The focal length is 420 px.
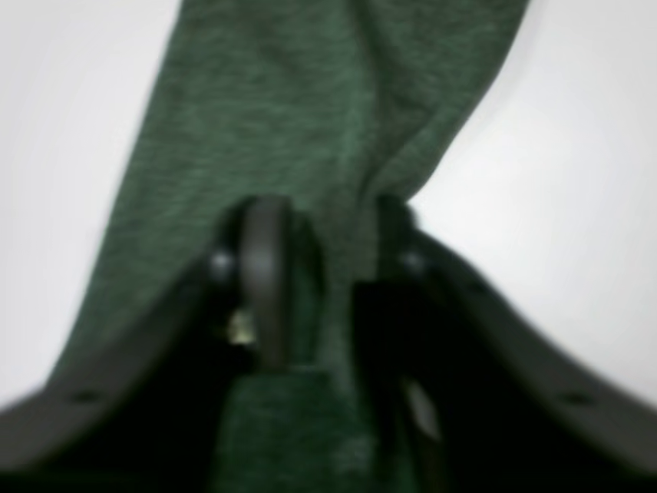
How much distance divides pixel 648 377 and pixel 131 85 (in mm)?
164

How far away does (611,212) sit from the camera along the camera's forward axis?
0.10m

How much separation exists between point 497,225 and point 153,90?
4.21 inches

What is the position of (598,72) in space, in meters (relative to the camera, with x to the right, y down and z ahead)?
(0.066, -0.043, 0.100)

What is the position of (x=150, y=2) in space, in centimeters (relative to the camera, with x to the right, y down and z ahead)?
(-5.5, -7.6, 13.4)

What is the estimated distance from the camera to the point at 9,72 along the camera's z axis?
5.88 inches

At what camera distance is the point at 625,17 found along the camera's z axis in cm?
9.8

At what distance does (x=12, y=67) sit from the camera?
5.86 inches

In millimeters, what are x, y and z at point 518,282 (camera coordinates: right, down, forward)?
(48, 9, 103)

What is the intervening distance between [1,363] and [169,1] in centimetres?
13.2

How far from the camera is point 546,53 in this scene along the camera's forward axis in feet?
0.34

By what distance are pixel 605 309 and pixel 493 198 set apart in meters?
0.04

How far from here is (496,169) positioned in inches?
4.13

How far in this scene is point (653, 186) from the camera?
96 mm

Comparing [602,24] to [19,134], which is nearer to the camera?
[602,24]

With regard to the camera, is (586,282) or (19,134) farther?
(19,134)

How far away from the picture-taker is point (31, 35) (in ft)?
0.48

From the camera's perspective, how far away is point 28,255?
145 millimetres

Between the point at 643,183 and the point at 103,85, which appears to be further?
the point at 103,85

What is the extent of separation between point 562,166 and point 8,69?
17.9cm
